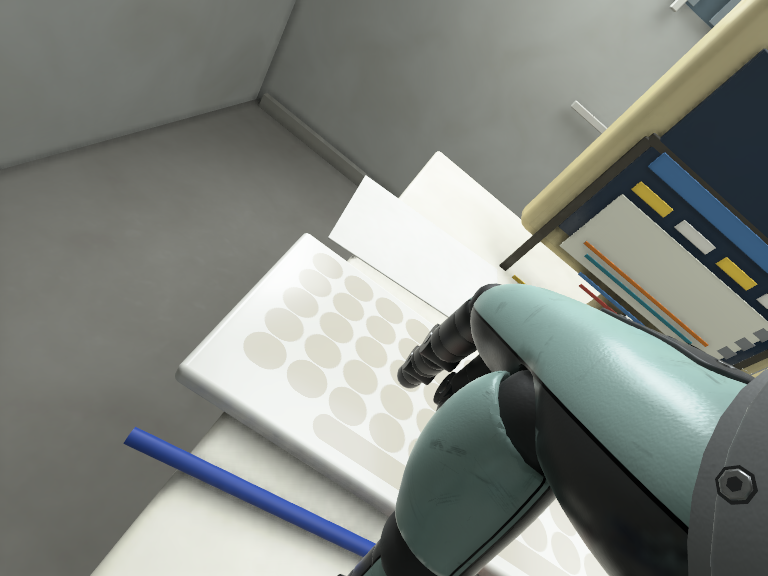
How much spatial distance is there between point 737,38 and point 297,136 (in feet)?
6.643

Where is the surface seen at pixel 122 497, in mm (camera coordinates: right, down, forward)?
(-593, 475, 926)

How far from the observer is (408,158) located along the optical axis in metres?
2.241

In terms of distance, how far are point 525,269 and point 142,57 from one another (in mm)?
1465

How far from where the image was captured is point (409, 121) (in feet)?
7.008

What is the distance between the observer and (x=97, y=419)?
990 mm

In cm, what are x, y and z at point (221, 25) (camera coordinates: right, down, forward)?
(-65.9, -106.5, 165.8)

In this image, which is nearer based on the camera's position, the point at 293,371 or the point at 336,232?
the point at 293,371

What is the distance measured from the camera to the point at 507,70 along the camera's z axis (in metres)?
1.880

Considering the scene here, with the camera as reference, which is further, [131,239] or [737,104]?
[131,239]

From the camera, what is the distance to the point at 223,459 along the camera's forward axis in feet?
1.287

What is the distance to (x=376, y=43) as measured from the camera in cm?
199.2

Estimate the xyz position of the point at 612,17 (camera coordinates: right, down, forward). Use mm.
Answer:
(933, -1104, 1669)

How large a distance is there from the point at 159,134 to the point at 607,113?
6.438 feet

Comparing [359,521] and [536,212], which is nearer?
[359,521]

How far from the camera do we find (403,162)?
226.1 centimetres

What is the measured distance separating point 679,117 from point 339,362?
2.469ft

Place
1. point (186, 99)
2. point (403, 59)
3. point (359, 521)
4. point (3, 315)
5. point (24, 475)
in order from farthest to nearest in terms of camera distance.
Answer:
point (403, 59)
point (186, 99)
point (3, 315)
point (24, 475)
point (359, 521)

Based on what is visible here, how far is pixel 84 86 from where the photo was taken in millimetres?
1295

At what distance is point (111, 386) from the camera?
1049mm

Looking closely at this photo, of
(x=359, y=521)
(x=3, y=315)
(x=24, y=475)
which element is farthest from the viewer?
(x=3, y=315)

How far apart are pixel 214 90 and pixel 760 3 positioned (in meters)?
1.952

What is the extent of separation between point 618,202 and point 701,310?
1.045ft
